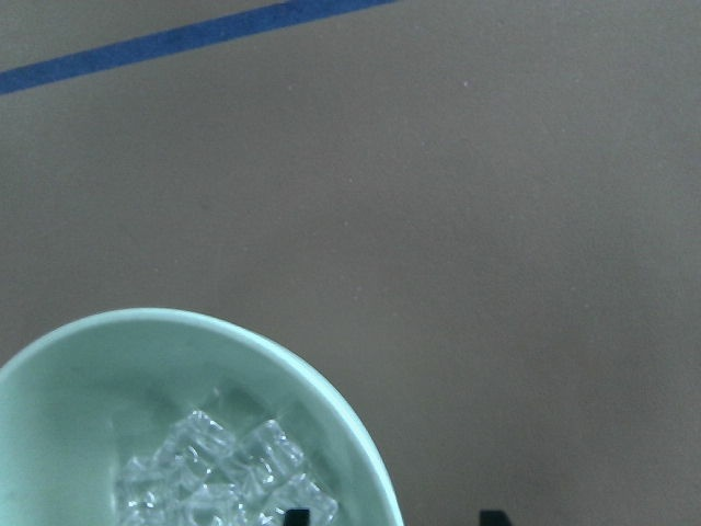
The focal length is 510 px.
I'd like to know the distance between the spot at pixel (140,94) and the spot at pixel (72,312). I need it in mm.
92

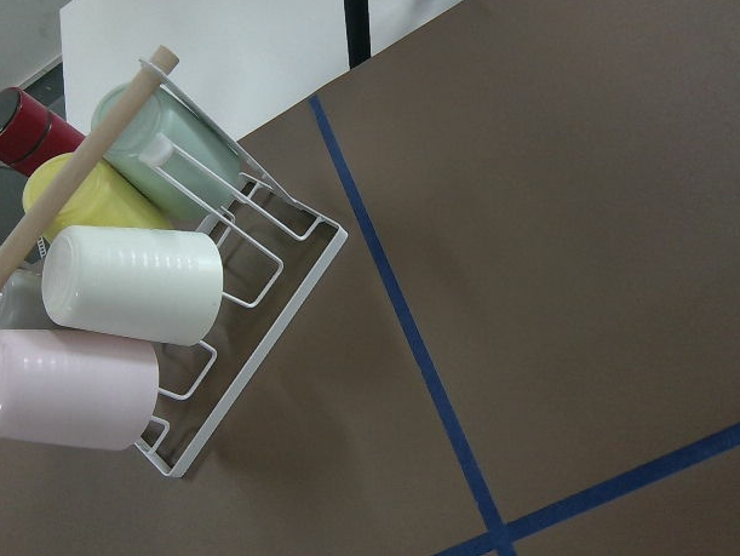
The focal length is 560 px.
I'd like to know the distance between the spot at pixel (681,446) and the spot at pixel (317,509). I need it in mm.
222

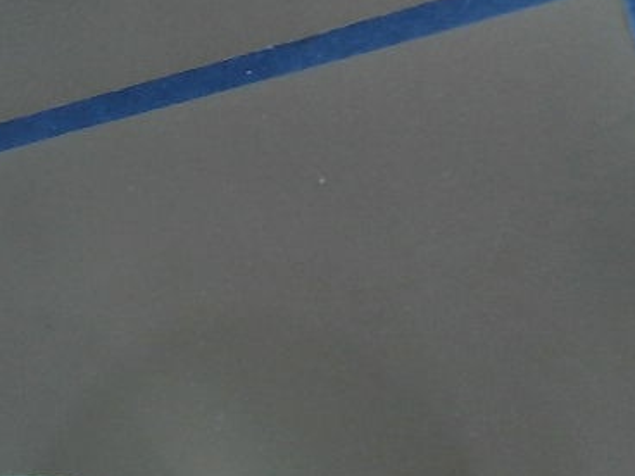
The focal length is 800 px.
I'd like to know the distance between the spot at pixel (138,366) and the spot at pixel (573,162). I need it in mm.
146

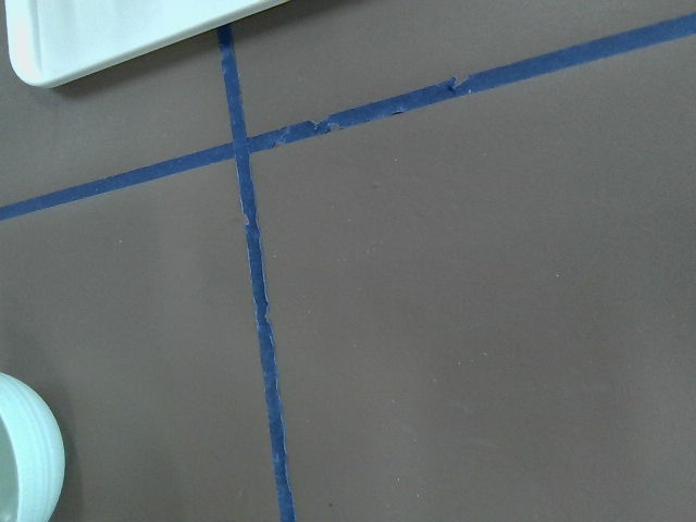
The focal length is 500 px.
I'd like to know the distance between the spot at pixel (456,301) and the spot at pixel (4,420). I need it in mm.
268

